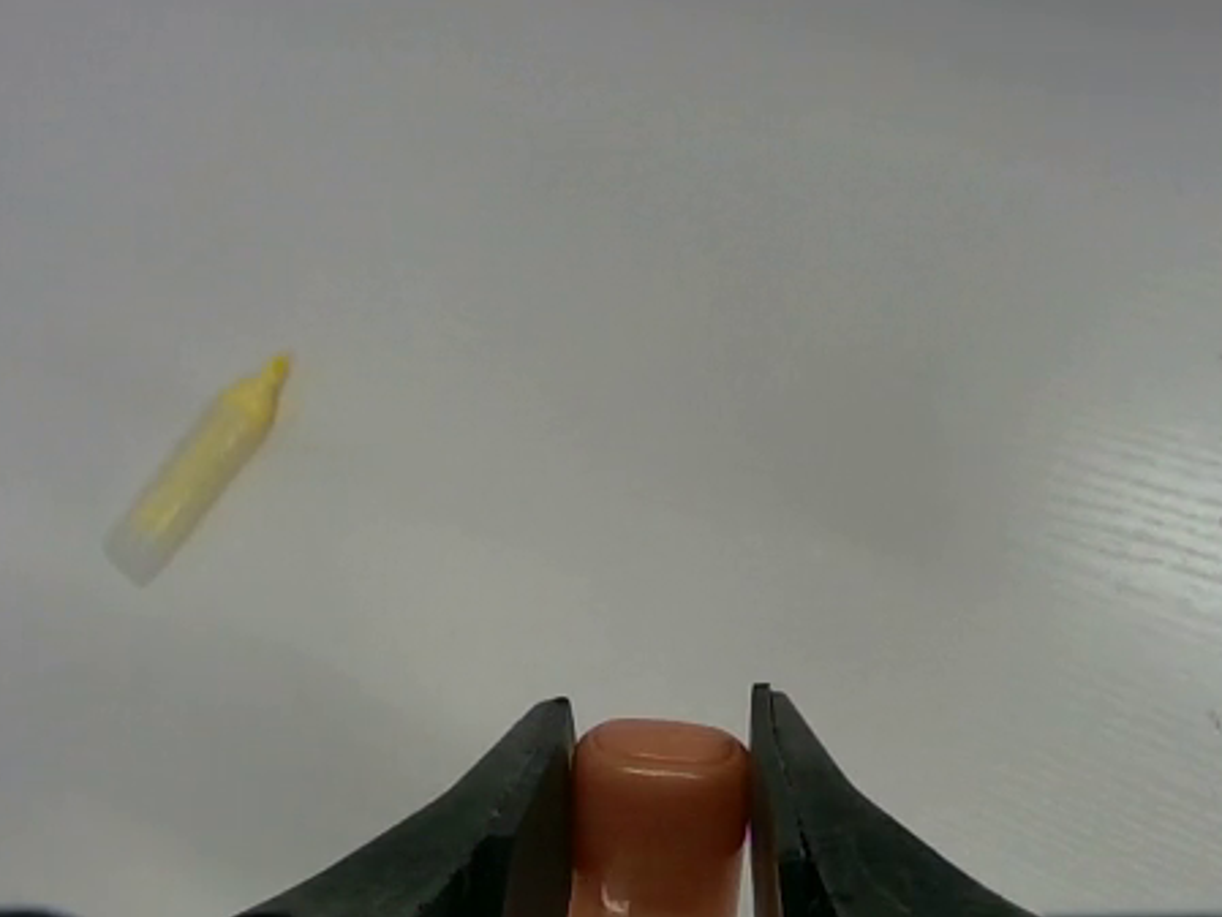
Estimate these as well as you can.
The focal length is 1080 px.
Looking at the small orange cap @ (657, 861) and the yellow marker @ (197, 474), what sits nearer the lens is the small orange cap.
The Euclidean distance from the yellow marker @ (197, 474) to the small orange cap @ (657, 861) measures 34 centimeters.
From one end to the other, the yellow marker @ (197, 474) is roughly 11 centimeters.
